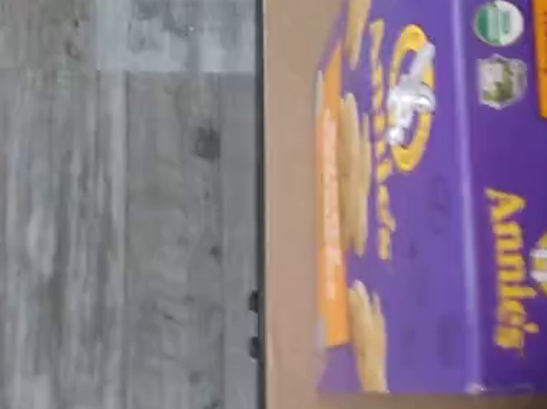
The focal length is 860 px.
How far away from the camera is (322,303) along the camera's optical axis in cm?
32.7

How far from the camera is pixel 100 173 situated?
1.419ft

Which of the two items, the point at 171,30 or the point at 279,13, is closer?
the point at 279,13

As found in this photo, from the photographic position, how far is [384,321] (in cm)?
22.7

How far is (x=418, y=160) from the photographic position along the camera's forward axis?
194mm

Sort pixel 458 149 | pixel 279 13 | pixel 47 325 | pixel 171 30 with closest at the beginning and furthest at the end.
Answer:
pixel 458 149 < pixel 279 13 < pixel 47 325 < pixel 171 30

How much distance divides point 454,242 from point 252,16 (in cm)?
31.2

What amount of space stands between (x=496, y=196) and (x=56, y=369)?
29.5cm

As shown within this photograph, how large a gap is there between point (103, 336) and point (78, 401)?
0.032 meters

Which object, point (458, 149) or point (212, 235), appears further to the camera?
point (212, 235)

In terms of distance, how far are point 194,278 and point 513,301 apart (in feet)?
0.913

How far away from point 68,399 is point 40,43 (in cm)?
17.8

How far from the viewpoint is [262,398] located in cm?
36.1

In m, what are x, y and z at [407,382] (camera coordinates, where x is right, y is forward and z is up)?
(0.032, 0.205, -0.043)

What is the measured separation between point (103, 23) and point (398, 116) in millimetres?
277

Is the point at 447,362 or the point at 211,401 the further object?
the point at 211,401

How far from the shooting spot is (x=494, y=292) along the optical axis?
0.162m

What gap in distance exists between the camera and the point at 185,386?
1.359 feet

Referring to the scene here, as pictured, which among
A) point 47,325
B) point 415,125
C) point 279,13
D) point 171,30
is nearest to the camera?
point 415,125

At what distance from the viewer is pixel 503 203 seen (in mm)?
166

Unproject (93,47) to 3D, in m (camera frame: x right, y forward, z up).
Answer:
(-0.091, 0.446, 0.079)

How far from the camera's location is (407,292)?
20.3cm

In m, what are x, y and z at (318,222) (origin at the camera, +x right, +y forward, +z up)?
(0.018, 0.334, -0.007)
